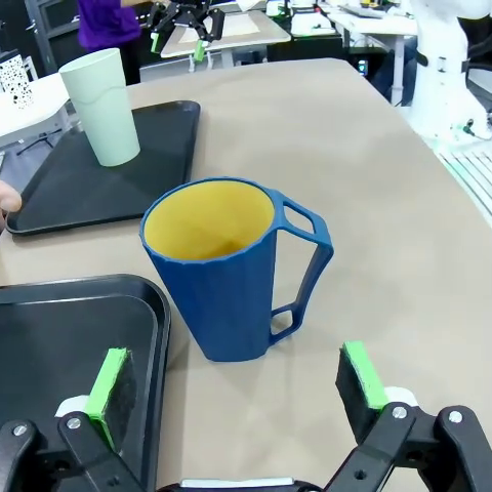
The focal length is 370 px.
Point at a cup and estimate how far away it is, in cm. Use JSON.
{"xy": [208, 233], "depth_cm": 25.2}
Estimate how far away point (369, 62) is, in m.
2.03
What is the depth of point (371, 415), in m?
0.10
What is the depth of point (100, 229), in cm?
40.4
